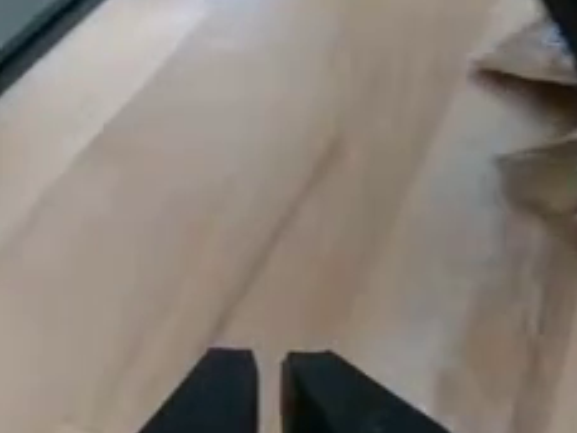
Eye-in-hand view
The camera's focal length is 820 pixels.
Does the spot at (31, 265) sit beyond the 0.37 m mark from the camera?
nope

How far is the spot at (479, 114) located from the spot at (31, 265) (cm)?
The distance is about 13.5 cm.

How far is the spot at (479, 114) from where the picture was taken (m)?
Its depth is about 0.249 m.

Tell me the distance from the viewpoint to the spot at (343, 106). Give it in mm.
254 mm.

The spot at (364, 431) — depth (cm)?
It's about 8.0 cm away.

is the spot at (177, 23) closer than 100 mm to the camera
nope

